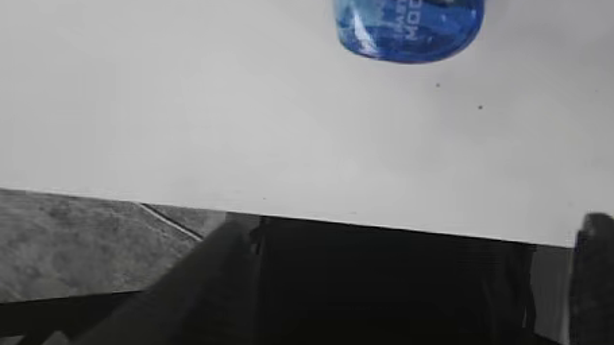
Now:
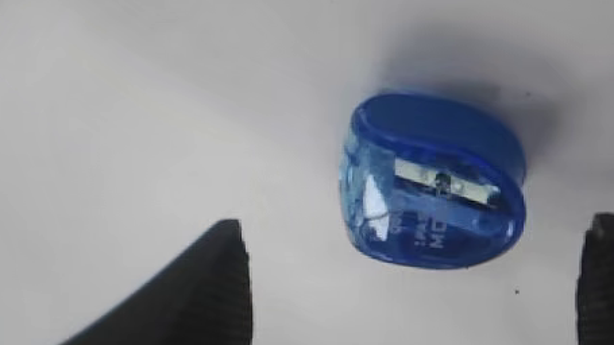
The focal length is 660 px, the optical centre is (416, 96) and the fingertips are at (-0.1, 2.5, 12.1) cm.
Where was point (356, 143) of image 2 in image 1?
out of view
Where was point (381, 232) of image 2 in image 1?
[365, 27]
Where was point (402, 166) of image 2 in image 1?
out of view
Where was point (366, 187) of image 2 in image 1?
out of view
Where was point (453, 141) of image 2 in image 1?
out of view
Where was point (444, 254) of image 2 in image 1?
[418, 48]
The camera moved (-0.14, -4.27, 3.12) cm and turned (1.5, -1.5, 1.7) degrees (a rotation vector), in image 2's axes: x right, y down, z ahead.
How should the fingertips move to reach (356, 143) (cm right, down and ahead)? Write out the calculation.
Same point in image 1: out of view, so can't triangulate
Estimated depth ≈ 13.7 cm
Right of the camera = (x - centre x) * depth / focal length = (356 - 416) * 13.7 / 660 = -1.2 cm
Down from the camera = (y - centre y) * depth / focal length = (143 - 96) * 13.7 / 660 = 1.0 cm
Offset = (right, down, depth) - fingertips = (-1.2, 1.0, 13.7) - (-0.1, 2.5, 12.1) = (-1.1, -1.5, 1.6) cm
Between the fingers? no
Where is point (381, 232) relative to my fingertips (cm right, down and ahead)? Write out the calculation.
Same point in image 1: (365, 27)
Lens distortion: small
Corrected for the turn = (365, 27) rotated by (-1.5, 1.5, -1.7) degrees = (381, 46)
Parallax in y = 46 - 232 = -186 px
Pixels from centre = 46 - 96 = -50 px
Depth = (focal length * move down - pixels from centre * move ahead) / parallax = (660 * (-4.27) - (-50) * 3.12) / (-186) = (-2818.2 - (-156)) / (-186) = -2662.2 / (-186) = 14.3 cm
Right of the camera = (x - centre x) * depth / focal length = (381 - 416) * 14.3 / 660 = -0.8 cm
Down from the camera = (y - centre y) * depth / focal length = (232 - 96) * 14.3 / 660 = 2.9 cm
Offset = (right, down, depth) - fingertips = (-0.8, 2.9, 14.3) - (-0.1, 2.5, 12.1) = (-0.7, 0.4, 2.2) cm
Between the fingers? no
